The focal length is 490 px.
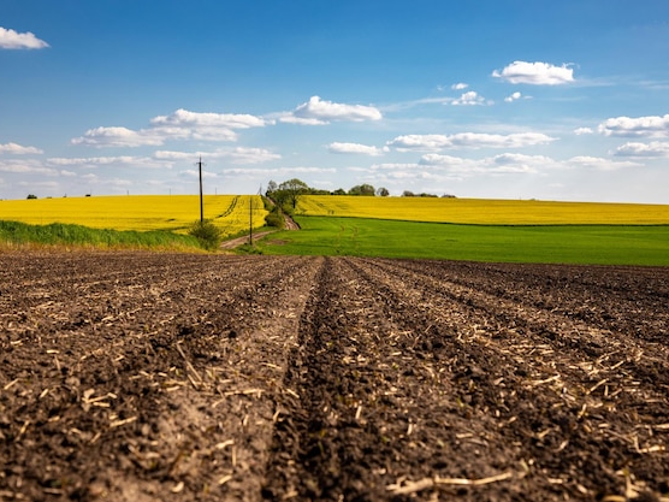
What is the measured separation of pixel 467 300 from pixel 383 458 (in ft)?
36.1

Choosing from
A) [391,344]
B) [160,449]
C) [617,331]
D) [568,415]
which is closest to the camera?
[160,449]

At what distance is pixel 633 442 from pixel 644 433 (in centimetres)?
32

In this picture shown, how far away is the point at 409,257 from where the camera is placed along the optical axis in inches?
1936

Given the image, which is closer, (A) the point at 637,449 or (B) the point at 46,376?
(A) the point at 637,449

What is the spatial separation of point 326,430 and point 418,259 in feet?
136

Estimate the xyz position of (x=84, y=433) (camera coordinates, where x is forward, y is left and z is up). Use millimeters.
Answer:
(4209, 2156, -1580)

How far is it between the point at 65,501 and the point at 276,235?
67.6m

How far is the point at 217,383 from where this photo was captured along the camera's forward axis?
5636mm

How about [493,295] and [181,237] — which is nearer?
[493,295]

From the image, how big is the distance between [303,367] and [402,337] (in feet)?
8.31

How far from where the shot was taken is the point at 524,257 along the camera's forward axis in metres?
49.3

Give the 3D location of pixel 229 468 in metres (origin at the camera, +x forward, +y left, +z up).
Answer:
(3.85, 0.83, -1.71)

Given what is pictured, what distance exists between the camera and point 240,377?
233 inches

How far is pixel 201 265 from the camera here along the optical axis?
25.3 m

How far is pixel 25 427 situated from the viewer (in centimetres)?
427

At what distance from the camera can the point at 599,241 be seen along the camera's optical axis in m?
63.0

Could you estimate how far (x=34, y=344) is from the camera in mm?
6878

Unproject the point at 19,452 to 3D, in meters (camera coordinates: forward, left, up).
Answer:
(3.86, 2.50, -1.60)

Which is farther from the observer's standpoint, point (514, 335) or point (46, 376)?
point (514, 335)

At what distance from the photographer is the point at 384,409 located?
5135mm

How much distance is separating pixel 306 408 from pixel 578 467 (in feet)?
8.30

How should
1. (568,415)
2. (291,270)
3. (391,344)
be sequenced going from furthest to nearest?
(291,270)
(391,344)
(568,415)
